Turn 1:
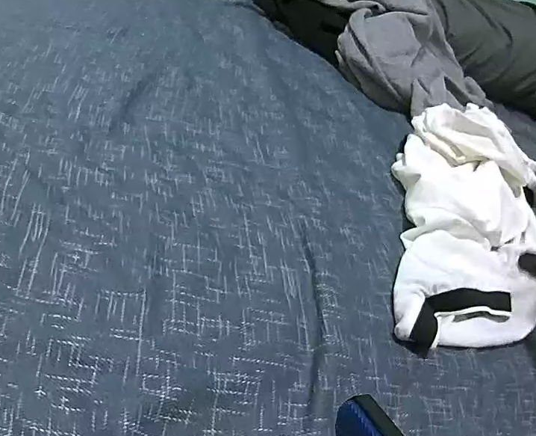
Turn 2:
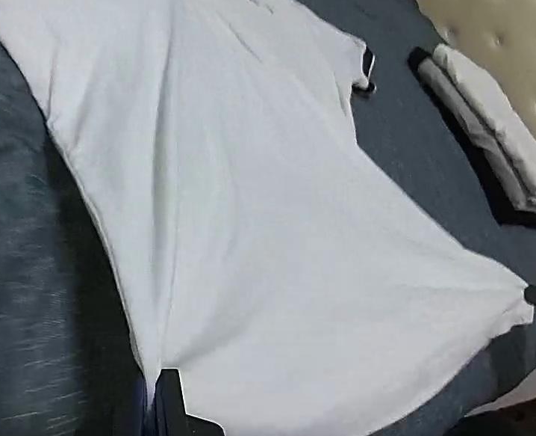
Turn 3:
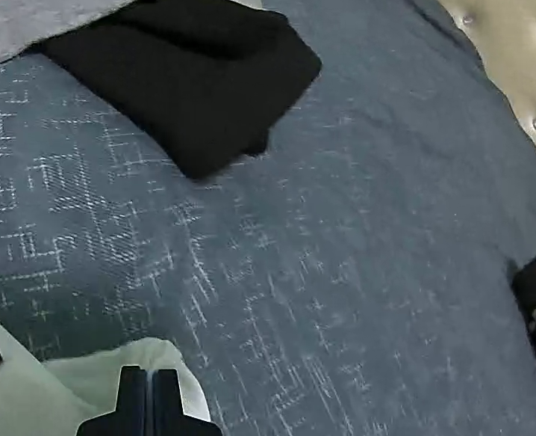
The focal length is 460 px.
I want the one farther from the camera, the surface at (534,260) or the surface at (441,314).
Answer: surface at (534,260)
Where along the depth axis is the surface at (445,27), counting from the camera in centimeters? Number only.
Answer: 62.3
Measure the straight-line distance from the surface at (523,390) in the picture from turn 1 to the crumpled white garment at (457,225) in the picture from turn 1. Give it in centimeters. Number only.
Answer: 13.3
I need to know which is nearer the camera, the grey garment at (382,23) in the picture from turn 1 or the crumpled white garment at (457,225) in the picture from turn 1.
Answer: crumpled white garment
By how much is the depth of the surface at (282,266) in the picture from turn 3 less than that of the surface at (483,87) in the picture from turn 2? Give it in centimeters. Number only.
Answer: 57.8
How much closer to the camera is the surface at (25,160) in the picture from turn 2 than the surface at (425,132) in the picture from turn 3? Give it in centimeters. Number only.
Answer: 14.8
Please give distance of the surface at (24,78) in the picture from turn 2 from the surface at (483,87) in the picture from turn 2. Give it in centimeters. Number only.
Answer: 79.2
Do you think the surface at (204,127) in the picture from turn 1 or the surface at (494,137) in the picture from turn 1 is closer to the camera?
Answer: surface at (204,127) in the picture from turn 1
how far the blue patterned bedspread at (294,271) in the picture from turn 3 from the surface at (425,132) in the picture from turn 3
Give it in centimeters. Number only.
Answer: 25.8
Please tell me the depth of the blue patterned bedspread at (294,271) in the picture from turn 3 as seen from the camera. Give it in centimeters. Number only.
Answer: 22.2
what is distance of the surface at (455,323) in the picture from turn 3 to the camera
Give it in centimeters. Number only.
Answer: 30.5
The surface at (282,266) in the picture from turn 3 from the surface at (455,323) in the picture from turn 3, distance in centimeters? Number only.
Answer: 16.3
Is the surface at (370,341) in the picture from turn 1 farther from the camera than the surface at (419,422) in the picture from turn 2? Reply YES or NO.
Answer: NO
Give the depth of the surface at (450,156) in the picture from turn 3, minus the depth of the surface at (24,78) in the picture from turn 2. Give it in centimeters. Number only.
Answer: 13.3
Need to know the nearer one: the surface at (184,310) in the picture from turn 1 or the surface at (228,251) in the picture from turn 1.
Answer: surface at (184,310) in the picture from turn 1
